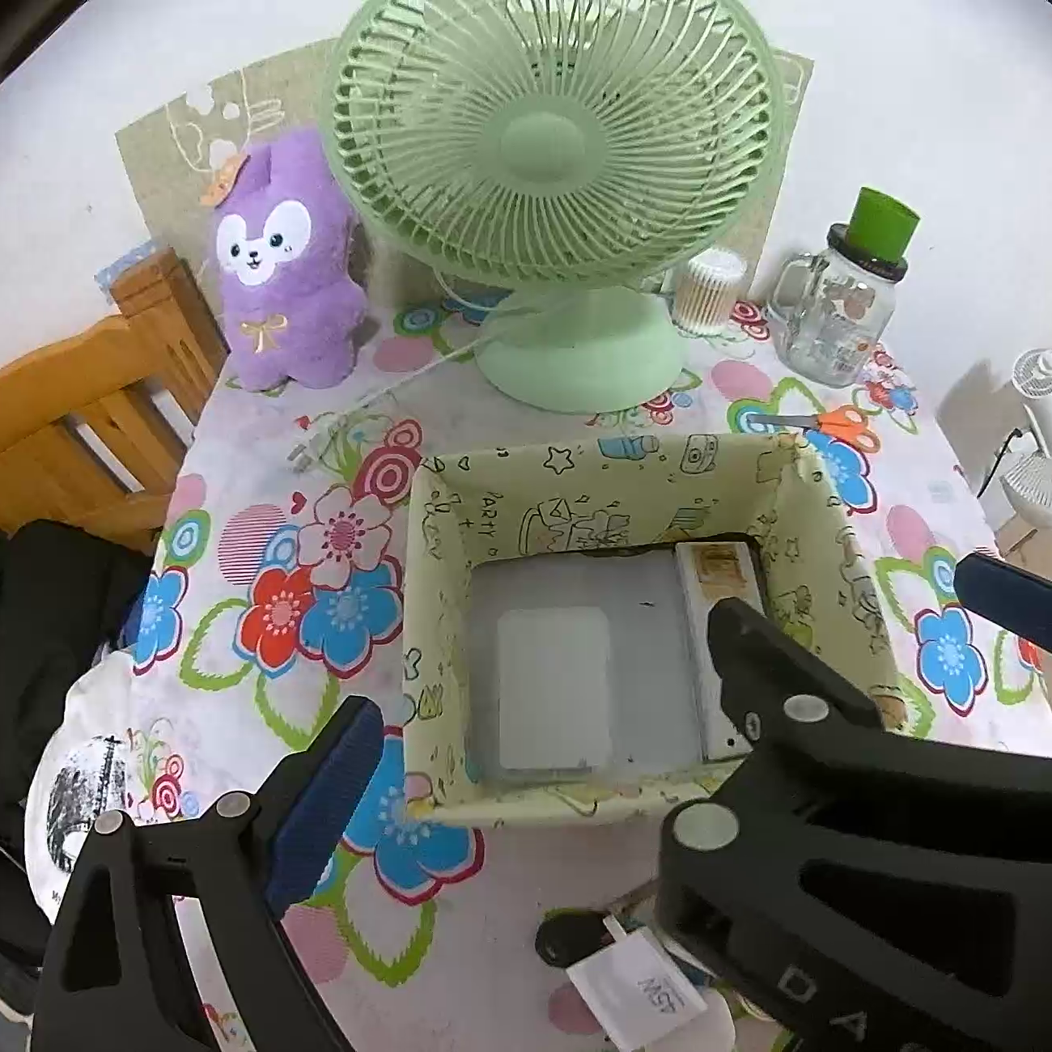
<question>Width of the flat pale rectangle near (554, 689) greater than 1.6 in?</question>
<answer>yes</answer>
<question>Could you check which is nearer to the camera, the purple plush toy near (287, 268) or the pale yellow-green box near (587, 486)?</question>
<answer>the pale yellow-green box</answer>
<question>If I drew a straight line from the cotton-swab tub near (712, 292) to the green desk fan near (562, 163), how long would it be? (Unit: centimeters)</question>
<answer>about 25.9 cm</answer>
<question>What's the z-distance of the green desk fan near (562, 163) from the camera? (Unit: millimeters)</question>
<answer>about 157 mm</answer>
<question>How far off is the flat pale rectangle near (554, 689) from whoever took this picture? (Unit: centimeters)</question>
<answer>about 22.7 cm</answer>
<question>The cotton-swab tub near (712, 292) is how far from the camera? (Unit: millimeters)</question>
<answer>about 372 mm</answer>
